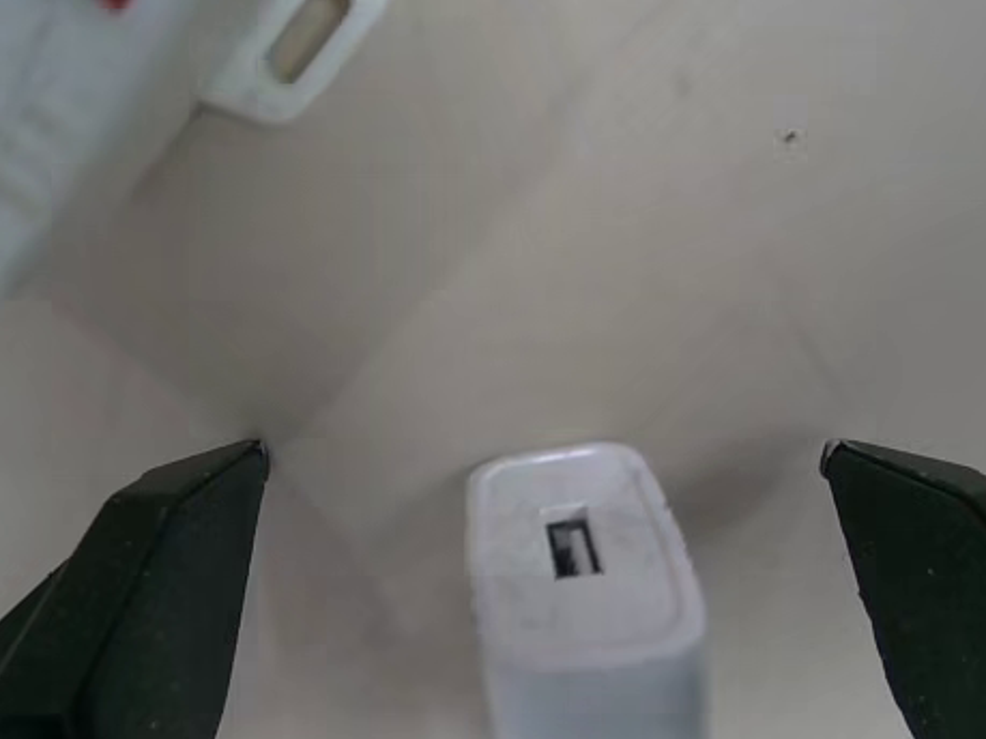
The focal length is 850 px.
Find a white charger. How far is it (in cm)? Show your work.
Location: (585, 619)
Endpoints: (489, 701), (706, 669)
Size in the image = √((706 − 489)² + (701 − 669)²) = 219 px
True size ≈ 2.1 cm
Depth = focal length × true size ÷ size in the image = 850 × 2.1 ÷ 219 = 8.2 cm
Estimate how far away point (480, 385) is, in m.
0.10
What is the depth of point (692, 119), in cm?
8.6
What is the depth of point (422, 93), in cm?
8.2
